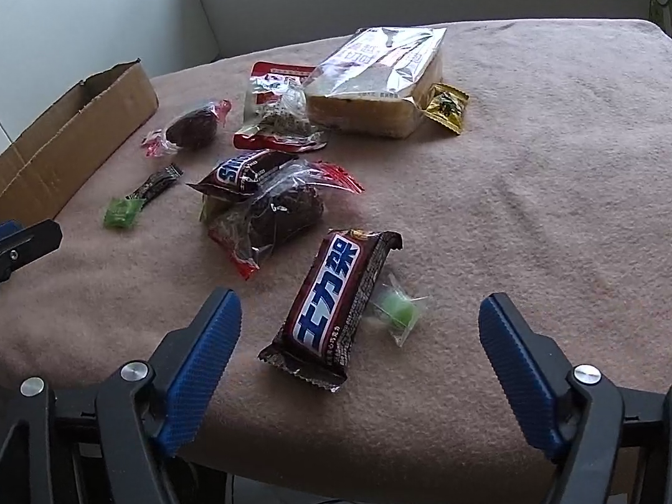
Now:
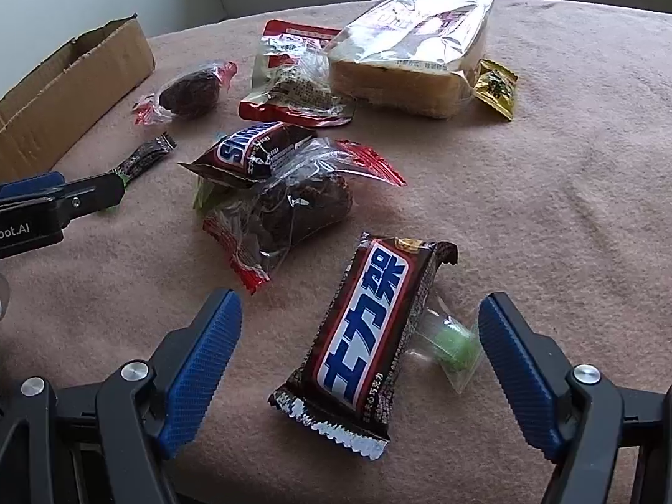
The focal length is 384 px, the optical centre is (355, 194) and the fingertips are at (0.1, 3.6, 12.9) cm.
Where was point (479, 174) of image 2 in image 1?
[426, 180]
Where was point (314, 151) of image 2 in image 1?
[292, 170]
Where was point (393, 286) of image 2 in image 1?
[348, 264]
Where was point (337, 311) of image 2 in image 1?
[307, 285]
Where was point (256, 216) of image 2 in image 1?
[248, 222]
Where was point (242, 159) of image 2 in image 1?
[236, 179]
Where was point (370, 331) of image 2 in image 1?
[331, 297]
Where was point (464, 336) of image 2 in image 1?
[403, 301]
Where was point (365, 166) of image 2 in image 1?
[332, 179]
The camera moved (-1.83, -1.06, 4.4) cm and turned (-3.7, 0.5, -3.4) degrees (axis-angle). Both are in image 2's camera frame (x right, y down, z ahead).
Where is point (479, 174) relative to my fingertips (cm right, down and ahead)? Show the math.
In image 1: (426, 180)
Lens distortion: small
Without the rotation = (426, 180) rotated by (3.7, -0.5, 3.4) degrees = (424, 159)
Shift in x = 424 - 479 = -55 px
Pixels from centre = 424 - 355 = 69 px
Depth = (focal length * move right - pixels from centre * move ahead) / shift = (384 * (-1.83) - 69 * 4.4) / (-55) = (-702.72 - 303.6) / (-55) = -1006.32 / (-55) = 18.3 cm
Right of the camera: about 6.1 cm
Down from the camera: about -1.0 cm
From the fingertips = (right, down, depth) - fingertips = (6.1, -1.0, 18.3) - (0.1, 3.6, 12.9) = (6.0, -4.6, 5.4) cm
Would the fingertips close on that exact spot? no
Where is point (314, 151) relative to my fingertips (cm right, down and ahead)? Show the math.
In image 1: (292, 170)
Lens distortion: small
Without the rotation = (292, 170) rotated by (3.7, -0.5, 3.4) degrees = (290, 141)
Shift in x = 290 - 314 = -24 px
Pixels from centre = 290 - 355 = -65 px
Depth = (focal length * move right - pixels from centre * move ahead) / shift = (384 * (-1.83) - (-65) * 4.4) / (-24) = (-702.72 - (-286)) / (-24) = -416.72 / (-24) = 17.4 cm
Right of the camera = (x - centre x) * depth / focal length = (314 - 355) * 17.4 / 384 = -1.9 cm
Down from the camera = (y - centre y) * depth / focal length = (151 - 194) * 17.4 / 384 = -1.9 cm
From the fingertips = (right, down, depth) - fingertips = (-1.9, -1.9, 17.4) - (0.1, 3.6, 12.9) = (-2.0, -5.5, 4.5) cm
Would the fingertips close on that exact spot? no
